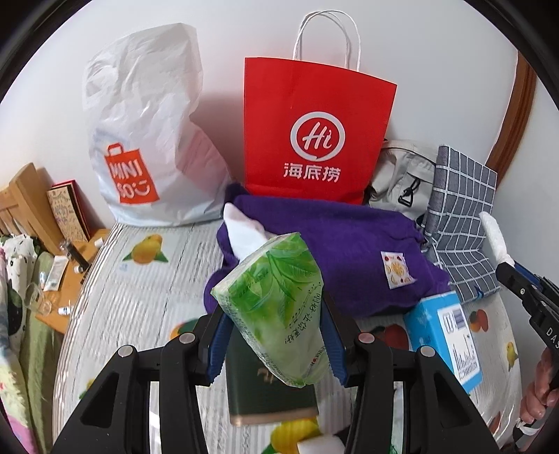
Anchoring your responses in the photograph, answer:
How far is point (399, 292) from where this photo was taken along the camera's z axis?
290mm

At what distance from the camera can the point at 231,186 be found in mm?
367

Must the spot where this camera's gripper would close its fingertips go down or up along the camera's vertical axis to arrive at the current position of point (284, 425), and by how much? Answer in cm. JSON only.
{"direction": "down", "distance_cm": 16.9}

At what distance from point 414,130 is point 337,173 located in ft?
0.842

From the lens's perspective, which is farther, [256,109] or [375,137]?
[375,137]

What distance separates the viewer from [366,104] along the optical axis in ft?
0.824

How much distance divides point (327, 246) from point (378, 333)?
6.44 inches

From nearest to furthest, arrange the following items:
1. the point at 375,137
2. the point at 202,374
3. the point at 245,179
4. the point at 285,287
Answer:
1. the point at 202,374
2. the point at 285,287
3. the point at 375,137
4. the point at 245,179

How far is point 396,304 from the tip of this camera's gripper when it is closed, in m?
0.195

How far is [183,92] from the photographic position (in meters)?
0.192

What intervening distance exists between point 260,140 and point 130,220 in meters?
0.276

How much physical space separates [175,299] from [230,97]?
1.181ft

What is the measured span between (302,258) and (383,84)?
30.5 cm

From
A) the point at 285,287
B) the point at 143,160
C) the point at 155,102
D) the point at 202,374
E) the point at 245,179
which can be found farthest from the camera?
the point at 245,179

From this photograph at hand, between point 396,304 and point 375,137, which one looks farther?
point 375,137

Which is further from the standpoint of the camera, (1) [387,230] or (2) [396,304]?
(1) [387,230]

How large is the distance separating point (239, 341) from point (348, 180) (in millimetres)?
310

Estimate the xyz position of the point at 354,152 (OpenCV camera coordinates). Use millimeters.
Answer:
(128, -148, 313)

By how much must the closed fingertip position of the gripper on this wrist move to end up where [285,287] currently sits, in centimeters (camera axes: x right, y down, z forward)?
(0.5, -1.4, -3.2)

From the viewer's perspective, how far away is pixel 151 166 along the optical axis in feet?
0.767

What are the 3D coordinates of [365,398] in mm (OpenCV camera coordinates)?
(25, 44, 45)

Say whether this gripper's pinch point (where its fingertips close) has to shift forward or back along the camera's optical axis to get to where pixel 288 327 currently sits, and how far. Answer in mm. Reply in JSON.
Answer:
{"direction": "back", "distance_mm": 33}

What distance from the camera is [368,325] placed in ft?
0.869

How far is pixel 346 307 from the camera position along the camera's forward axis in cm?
24.6

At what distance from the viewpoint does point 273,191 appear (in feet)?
1.242

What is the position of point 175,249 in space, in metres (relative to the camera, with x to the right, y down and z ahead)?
(-0.164, 0.010, 0.323)

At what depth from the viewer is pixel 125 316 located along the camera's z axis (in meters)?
0.237
